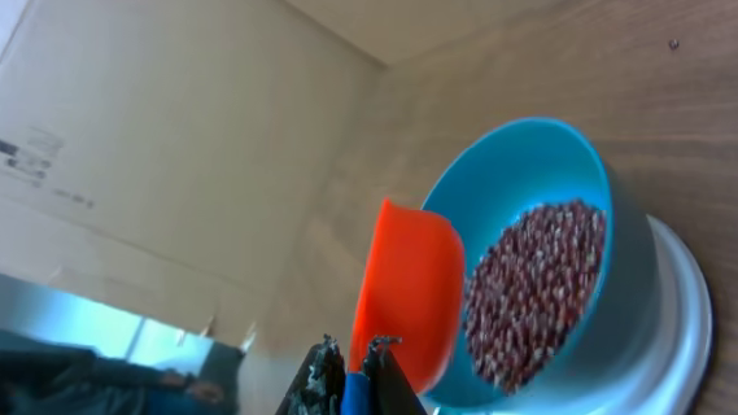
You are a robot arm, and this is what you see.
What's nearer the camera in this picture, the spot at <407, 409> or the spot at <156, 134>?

the spot at <407, 409>

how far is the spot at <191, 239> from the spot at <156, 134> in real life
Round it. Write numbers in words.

twenty-five centimetres

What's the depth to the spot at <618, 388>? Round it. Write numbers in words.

twenty centimetres

